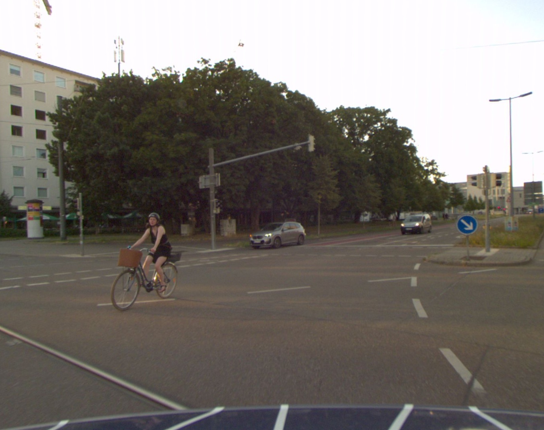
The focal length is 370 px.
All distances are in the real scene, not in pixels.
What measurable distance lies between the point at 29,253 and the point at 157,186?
885cm

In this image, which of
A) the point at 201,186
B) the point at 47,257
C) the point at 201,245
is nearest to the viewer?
the point at 47,257

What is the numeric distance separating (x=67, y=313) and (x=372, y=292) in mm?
6200

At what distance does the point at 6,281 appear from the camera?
456 inches

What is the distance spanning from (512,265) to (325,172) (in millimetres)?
23527

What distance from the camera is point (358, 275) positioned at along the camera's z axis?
10596mm

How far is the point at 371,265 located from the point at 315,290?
515cm

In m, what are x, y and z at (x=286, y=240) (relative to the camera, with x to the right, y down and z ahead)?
(1.03, 1.64, 22.98)

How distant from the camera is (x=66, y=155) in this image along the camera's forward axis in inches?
1117

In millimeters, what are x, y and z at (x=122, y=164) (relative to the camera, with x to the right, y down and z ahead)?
(-11276, -3822, 28625)

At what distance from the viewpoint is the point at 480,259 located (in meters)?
12.4

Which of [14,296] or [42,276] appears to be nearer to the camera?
[14,296]

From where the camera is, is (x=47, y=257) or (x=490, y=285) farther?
(x=47, y=257)

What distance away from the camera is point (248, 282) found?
391 inches

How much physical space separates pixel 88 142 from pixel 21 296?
67.3 feet

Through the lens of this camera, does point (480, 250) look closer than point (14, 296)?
No

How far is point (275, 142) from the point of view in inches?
1203

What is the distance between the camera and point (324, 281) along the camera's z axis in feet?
32.1

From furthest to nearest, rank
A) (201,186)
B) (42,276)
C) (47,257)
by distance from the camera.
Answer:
(201,186) > (47,257) > (42,276)

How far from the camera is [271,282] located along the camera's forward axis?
9.62 meters

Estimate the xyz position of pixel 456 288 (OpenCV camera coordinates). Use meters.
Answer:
(4.29, 1.69, 8.28)

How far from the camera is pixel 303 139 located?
3375 cm

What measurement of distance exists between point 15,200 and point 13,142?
775 cm
